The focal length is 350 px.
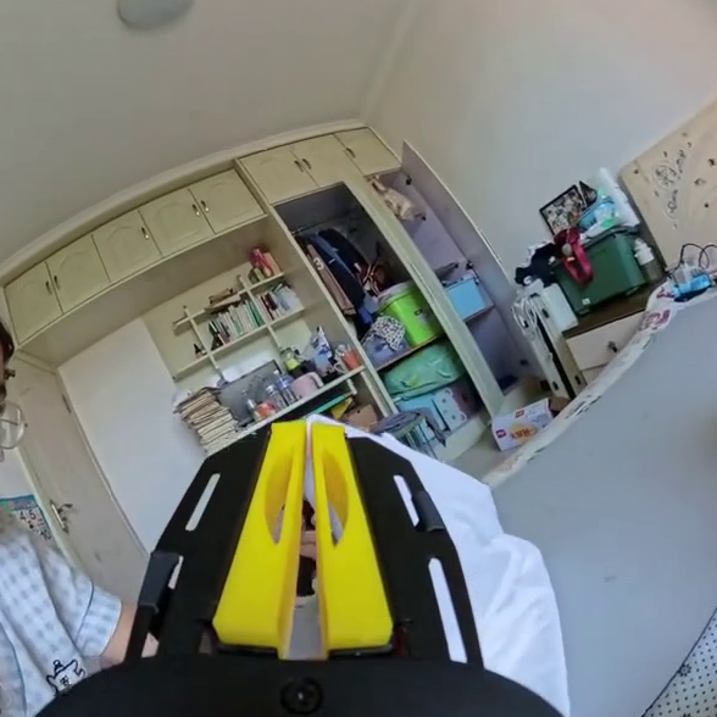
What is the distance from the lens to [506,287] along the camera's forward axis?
3.883 m

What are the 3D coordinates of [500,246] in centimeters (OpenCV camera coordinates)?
(157.3, -127.8, 374.8)

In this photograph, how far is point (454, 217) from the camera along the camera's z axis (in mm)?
4088

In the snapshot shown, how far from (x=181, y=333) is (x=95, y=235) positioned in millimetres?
1572

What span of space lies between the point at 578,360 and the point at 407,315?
5.728 feet

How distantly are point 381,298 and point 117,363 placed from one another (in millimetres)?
3206

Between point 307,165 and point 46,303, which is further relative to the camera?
point 307,165

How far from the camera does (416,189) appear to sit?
4.400 meters

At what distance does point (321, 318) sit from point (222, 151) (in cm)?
240.4

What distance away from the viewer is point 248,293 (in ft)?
13.436

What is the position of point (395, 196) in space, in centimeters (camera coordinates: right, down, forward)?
(49.8, -205.4, 431.6)

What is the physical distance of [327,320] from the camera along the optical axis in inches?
147.08

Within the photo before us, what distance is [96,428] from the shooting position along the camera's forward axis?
3.363 m

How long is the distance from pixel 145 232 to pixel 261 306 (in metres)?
1.591

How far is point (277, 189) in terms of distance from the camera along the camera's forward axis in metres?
3.778

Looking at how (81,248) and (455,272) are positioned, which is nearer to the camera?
(81,248)

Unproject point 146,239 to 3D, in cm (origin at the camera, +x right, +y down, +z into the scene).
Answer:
(-222.6, -140.9, 335.2)

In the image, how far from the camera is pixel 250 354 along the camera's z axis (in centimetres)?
401.4

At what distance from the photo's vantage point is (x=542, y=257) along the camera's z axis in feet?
9.141

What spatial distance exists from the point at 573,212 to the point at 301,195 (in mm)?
2796
